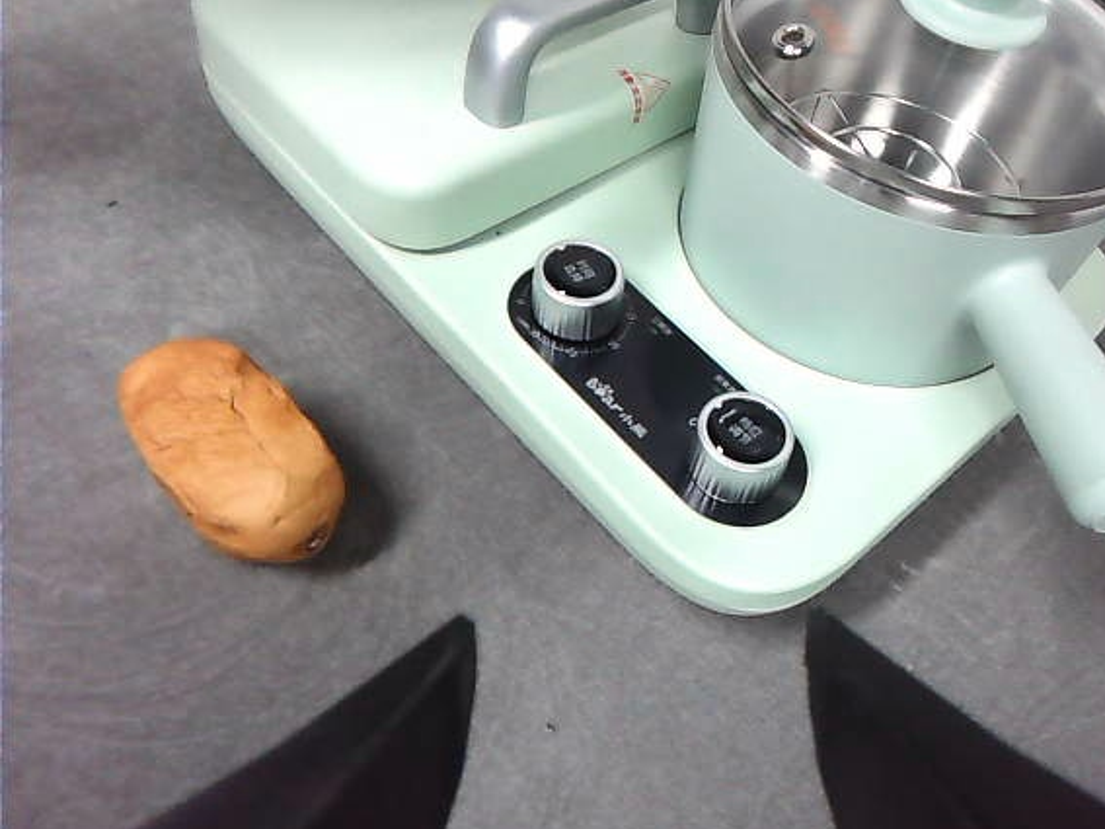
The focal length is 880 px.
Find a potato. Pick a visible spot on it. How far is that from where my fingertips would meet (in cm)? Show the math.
Where the fingertips would meet: at (646, 643), depth: about 12.3 cm
Potato: at (223, 435), depth: about 29.5 cm
Forward = object depth - fingertip depth = 29.5 - 12.3 = 17.2 cm
Right of the fingertips: about -14.0 cm
Down from the fingertips: about -2.8 cm
Straight-line distance = sqrt(forward^2 + right^2 + down^2) = sqrt(17.2^2 + (-14.0)^2 + (-2.8)^2) = 22.4 cm
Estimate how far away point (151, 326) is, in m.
0.370
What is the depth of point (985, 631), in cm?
34.3
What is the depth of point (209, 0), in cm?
35.0
